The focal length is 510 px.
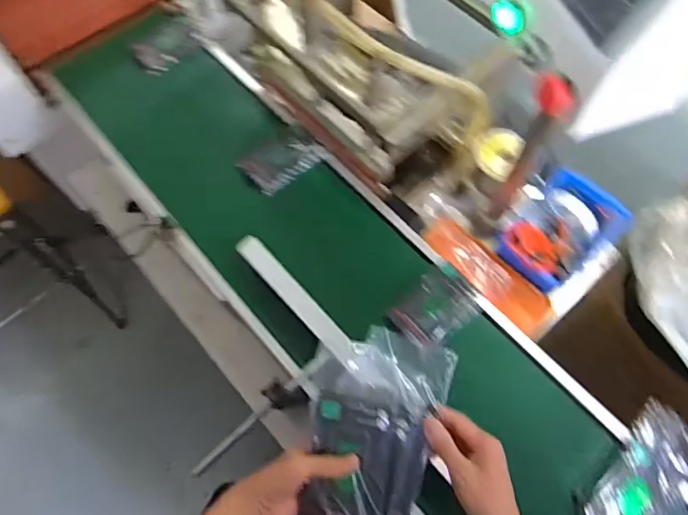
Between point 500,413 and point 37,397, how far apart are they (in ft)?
4.45

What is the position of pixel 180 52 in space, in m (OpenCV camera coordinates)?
(-0.330, -0.414, 1.009)

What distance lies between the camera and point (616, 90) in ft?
2.71

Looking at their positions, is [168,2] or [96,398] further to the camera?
[96,398]

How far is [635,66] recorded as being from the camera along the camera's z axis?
2.556 feet

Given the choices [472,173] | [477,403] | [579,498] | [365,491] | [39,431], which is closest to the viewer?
[365,491]

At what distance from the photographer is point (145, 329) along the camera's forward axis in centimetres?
157.1

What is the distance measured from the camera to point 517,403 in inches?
28.39

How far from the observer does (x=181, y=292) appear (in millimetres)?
859

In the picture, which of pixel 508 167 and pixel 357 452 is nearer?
pixel 357 452

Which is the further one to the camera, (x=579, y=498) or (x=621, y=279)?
(x=621, y=279)

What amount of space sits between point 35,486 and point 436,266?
1.37 metres

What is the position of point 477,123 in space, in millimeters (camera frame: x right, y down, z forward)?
(216, -217, 815)

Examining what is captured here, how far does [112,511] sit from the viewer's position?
151.3 cm

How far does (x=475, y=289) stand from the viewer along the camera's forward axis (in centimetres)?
77.5

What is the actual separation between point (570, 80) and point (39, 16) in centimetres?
106.2

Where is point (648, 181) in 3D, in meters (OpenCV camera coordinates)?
(0.936, -0.235, 1.564)

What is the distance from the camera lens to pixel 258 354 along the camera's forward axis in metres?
0.86

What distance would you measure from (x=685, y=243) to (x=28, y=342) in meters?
1.68

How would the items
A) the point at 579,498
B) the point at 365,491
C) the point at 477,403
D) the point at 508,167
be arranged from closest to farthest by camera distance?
the point at 365,491
the point at 579,498
the point at 477,403
the point at 508,167

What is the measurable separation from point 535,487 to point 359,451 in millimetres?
330

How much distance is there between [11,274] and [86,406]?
444 millimetres

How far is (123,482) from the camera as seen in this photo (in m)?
1.53
